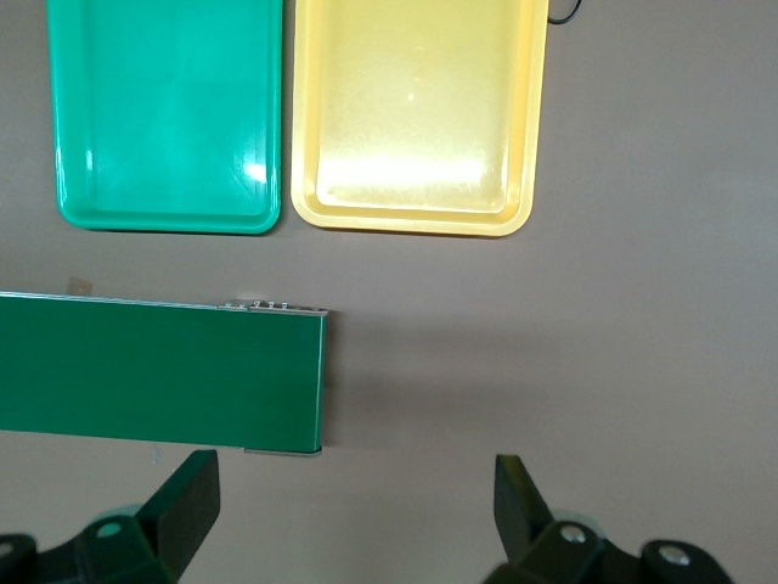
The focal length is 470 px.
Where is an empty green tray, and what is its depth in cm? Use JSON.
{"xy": [164, 110], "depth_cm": 53.3}
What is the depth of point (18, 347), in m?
0.497
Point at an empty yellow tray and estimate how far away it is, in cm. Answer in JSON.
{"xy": [421, 110], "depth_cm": 52.7}
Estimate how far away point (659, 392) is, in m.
0.559
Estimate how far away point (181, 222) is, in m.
0.533
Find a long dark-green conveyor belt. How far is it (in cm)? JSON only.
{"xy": [159, 372], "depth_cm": 49.7}
